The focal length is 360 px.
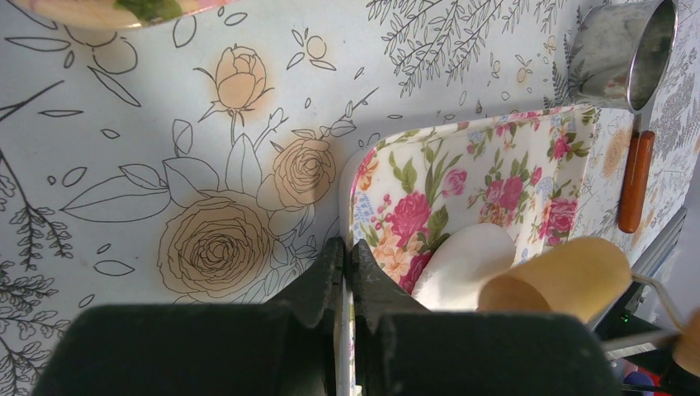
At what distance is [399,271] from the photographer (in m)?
0.178

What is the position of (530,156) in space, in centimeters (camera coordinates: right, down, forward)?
(11.5, -2.9, 22.6)

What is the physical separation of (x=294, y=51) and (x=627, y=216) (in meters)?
0.422

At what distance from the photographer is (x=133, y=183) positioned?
0.326 ft

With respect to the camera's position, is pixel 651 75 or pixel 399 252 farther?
pixel 651 75

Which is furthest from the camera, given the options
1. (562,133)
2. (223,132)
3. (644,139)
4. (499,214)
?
(644,139)

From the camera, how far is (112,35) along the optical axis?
0.287 feet

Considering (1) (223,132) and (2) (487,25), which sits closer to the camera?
(1) (223,132)

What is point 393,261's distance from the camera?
0.173 m

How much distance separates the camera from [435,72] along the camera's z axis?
159mm

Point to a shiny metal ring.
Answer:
[623, 49]

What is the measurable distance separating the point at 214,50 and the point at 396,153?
82mm

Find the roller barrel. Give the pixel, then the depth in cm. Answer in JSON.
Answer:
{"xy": [570, 276], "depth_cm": 17.7}

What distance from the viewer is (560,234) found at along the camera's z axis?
0.272 m

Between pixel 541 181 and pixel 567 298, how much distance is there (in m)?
0.103

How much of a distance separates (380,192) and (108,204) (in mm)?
98

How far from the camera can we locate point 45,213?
0.089m

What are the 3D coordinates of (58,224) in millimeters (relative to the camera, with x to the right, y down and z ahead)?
(-77, 6, 91)

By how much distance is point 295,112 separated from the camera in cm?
12.3
